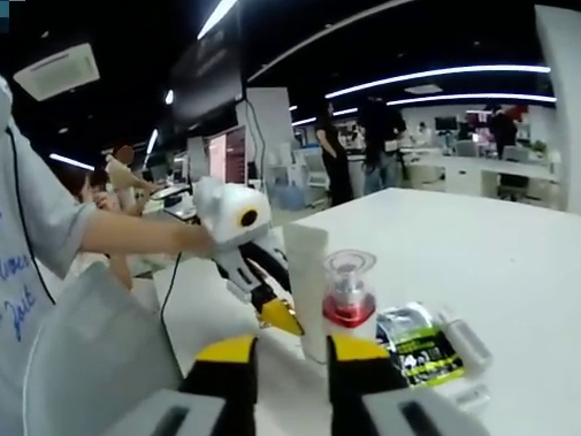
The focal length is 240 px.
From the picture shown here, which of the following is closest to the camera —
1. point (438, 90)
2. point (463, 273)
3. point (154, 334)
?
point (154, 334)

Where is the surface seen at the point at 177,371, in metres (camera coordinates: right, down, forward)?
(-0.170, 0.226, 0.278)

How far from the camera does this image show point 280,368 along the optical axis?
0.855 ft

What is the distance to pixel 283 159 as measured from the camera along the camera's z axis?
164.93 inches

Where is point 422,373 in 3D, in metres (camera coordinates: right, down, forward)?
(0.151, 0.175, 0.202)

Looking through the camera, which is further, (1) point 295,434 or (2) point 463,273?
(2) point 463,273

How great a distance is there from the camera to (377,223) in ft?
2.338

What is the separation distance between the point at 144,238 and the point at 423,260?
520 millimetres

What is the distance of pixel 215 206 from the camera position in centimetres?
25.6

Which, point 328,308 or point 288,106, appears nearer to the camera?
point 328,308

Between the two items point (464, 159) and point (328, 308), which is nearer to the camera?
point (328, 308)

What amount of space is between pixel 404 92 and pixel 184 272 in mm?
5662

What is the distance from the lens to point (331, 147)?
2852 millimetres

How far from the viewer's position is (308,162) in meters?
3.664

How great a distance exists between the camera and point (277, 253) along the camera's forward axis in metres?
0.293

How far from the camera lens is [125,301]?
0.327m

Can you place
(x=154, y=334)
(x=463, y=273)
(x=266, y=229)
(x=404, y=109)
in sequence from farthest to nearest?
(x=404, y=109)
(x=463, y=273)
(x=154, y=334)
(x=266, y=229)

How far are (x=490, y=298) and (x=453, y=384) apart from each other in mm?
192

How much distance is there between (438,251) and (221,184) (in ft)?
1.571

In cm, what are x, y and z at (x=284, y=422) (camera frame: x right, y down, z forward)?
(-0.7, 20.9, 18.2)

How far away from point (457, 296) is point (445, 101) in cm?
537.3

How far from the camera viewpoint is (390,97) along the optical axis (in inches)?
183.94

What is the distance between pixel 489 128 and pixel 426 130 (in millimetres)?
1486
